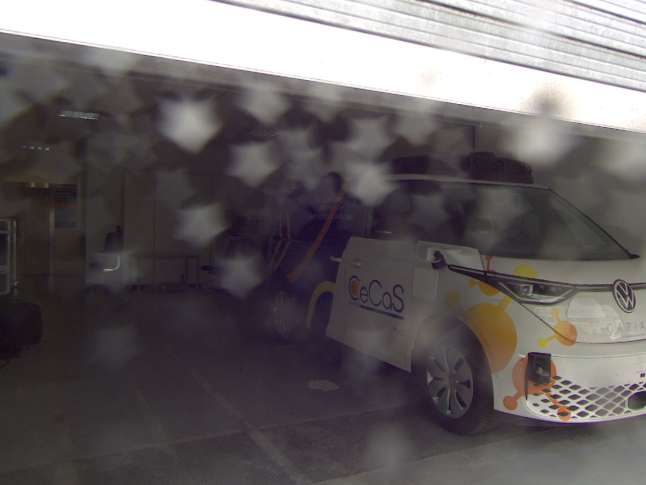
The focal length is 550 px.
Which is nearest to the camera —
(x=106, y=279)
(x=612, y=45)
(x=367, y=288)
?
(x=612, y=45)

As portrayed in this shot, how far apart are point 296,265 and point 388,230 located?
76.2 inches

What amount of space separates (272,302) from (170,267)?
5673mm

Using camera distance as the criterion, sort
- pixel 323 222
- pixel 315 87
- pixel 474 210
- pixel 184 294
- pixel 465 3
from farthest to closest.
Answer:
1. pixel 184 294
2. pixel 323 222
3. pixel 474 210
4. pixel 465 3
5. pixel 315 87

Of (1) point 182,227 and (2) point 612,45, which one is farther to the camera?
(1) point 182,227

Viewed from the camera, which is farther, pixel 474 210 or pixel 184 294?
pixel 184 294

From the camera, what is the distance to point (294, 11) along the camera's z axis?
1.08m

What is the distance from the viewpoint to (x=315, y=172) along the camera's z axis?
42.2 inches

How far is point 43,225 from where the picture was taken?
1387 cm

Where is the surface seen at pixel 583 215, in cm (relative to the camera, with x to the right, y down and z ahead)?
(232, -23, 488)

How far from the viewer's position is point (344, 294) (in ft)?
16.9

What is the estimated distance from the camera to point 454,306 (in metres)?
3.76

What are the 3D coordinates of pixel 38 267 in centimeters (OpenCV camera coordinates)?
(-722, 60, 1391)

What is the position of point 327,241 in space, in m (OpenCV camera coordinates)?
(0.04, -0.01, 5.51)

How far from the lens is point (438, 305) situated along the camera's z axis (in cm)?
392

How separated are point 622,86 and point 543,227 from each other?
111 inches

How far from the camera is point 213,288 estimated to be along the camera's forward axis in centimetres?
1119

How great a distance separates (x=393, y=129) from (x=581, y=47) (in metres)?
0.61

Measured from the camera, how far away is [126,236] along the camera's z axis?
11.2m

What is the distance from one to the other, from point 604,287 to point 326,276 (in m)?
2.51

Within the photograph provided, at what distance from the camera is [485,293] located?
3.63 meters

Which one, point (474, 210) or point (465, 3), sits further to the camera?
point (474, 210)

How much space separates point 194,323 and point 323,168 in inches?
440
